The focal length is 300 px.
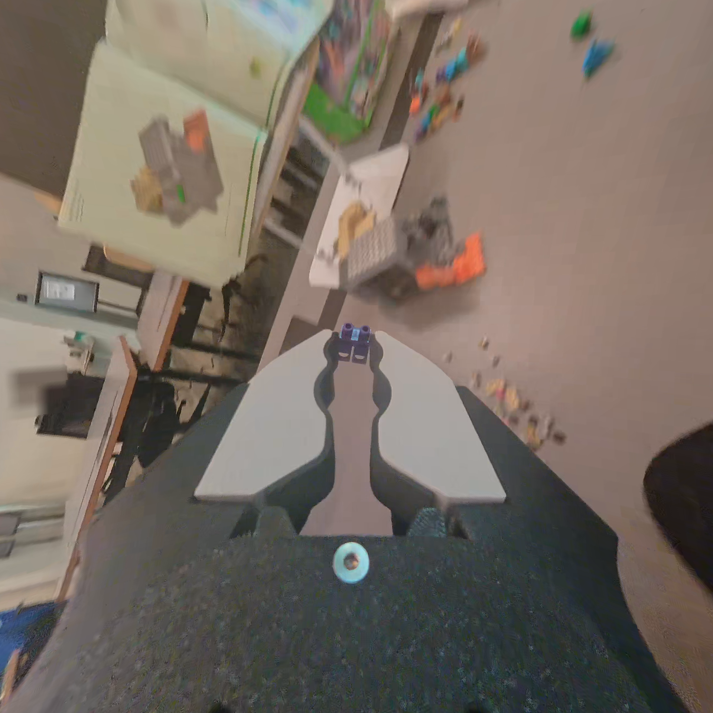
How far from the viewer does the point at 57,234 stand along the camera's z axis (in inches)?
170.20

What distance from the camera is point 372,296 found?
369 millimetres

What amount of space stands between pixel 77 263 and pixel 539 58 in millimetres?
6248

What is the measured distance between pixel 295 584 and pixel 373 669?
15mm

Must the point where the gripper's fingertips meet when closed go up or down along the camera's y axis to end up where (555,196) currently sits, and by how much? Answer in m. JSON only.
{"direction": "up", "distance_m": 0.145}

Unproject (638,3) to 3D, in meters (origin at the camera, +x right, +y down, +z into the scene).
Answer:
(0.257, -0.322, 0.273)

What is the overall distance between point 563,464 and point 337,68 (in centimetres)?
62.8

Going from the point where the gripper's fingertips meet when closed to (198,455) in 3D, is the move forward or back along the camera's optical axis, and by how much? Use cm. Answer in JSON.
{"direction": "back", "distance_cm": 7.3}

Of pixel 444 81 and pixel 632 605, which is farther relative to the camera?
pixel 444 81

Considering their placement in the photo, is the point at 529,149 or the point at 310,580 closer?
the point at 310,580

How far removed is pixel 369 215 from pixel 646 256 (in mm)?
252

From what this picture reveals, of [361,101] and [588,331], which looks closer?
[588,331]

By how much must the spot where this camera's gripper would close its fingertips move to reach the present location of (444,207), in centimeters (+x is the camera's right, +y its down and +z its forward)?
(11.2, -17.8, 23.3)

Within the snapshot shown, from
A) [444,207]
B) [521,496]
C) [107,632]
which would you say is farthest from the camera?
[444,207]

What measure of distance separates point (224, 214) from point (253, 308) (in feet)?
6.962

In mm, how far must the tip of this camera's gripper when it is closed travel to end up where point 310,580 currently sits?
107

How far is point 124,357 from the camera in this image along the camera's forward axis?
1.578 meters

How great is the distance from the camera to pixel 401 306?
1.298 ft

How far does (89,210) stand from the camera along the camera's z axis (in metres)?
0.331

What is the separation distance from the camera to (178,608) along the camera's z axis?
43mm

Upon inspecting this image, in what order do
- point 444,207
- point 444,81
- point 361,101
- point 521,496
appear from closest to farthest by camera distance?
point 521,496 < point 444,207 < point 444,81 < point 361,101

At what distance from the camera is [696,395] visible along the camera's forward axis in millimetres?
199

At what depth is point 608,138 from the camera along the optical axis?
268mm

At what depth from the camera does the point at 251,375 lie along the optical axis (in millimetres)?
2171

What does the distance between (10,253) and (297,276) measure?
19.348 feet

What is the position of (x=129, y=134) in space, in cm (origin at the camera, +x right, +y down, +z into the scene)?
(-24.1, -23.6, 31.8)

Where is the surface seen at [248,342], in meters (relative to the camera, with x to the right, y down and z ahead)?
(-0.838, -0.105, 2.316)
